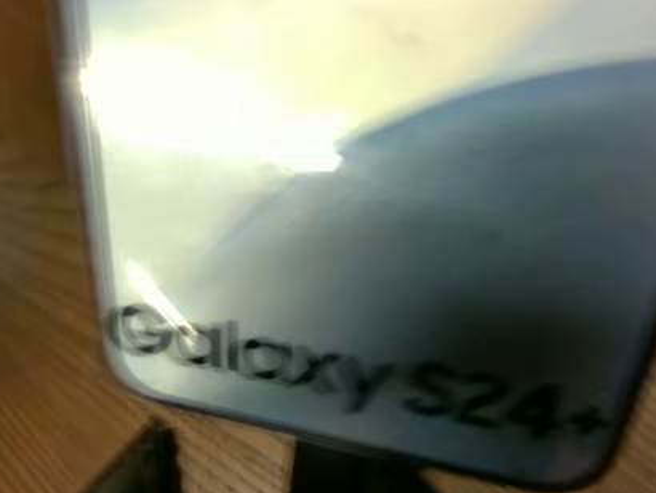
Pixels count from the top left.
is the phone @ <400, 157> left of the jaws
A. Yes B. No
B.
